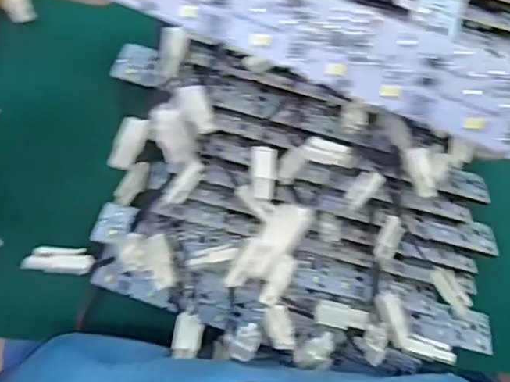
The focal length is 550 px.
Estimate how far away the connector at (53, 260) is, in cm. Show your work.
Edges: (22, 259), (94, 263)
True span ~ 3.3 cm
Span in the image = sqrt((94 - 22)**2 + (263 - 259)**2) = 72 px
Distance from the camera = focal length * true span / span in the image = 550 * 3.3 / 72 = 25.2 cm
